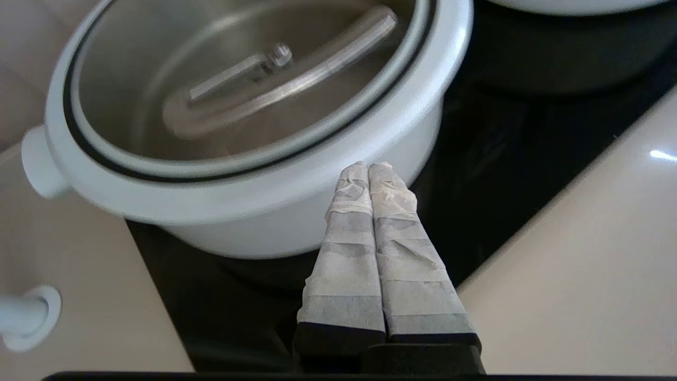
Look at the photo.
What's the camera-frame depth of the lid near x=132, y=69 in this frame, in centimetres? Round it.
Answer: The camera is 33 cm from the lid near x=132, y=69.
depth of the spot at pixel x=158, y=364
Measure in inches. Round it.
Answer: Roughly 11 in from the viewpoint.
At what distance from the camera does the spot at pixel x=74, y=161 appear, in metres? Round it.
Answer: Maybe 0.22 m.
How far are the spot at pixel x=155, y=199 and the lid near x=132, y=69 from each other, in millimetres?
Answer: Close to 200 mm.
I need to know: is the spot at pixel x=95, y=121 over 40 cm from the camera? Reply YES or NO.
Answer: NO.
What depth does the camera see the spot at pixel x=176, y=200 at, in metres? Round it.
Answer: 0.20 m, roughly.
